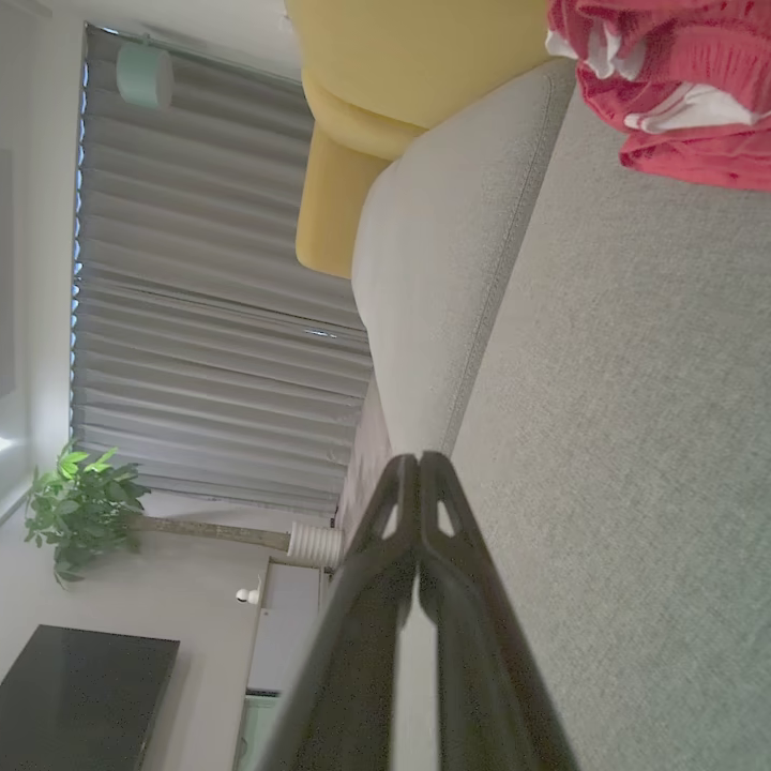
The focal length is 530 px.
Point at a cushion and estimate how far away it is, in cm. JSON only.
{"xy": [448, 276], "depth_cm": 61.8}
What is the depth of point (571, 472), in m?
0.23
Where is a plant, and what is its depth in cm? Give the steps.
Location: (81, 512)
Edge pixels: (58, 459), (106, 551)
Span in pixels = √((106 − 58)² + (551 − 459)²) = 104 px
Actual span ≈ 64.7 cm
Depth = focal length × actual span / span in pixels = 530 × 64.7 / 104 = 329.7 cm
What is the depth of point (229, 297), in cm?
356.1
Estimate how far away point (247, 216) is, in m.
3.37
